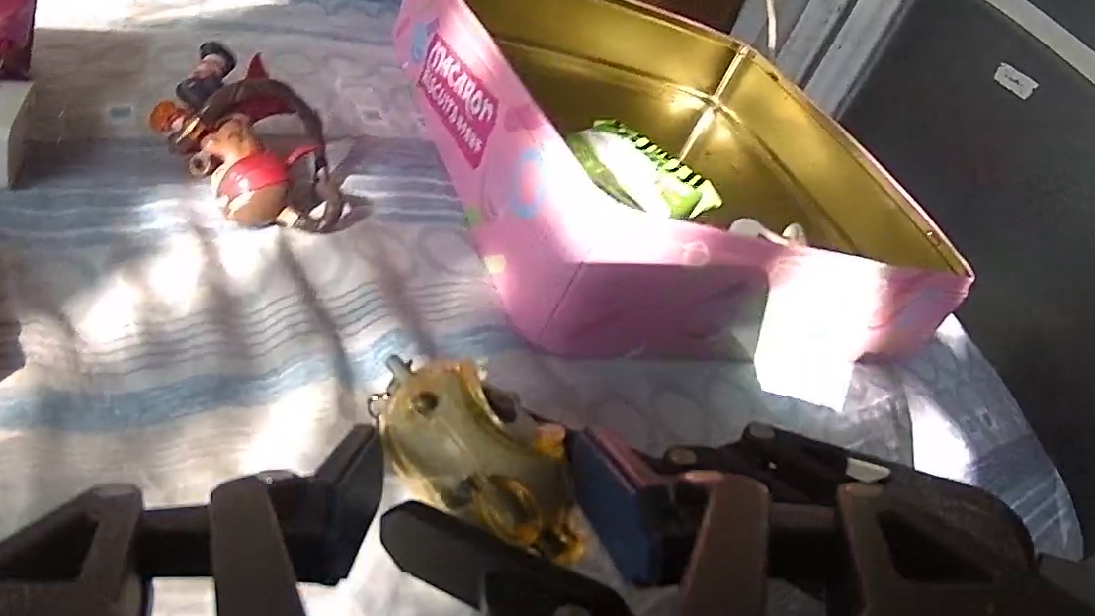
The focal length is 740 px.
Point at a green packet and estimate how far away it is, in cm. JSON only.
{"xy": [618, 156], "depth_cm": 39.9}
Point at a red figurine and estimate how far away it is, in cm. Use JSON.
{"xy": [211, 129], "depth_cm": 27.2}
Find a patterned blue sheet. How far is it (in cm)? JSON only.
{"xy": [118, 334], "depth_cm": 21.4}
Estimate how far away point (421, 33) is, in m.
0.42
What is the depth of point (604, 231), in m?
0.26
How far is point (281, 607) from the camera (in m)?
0.07
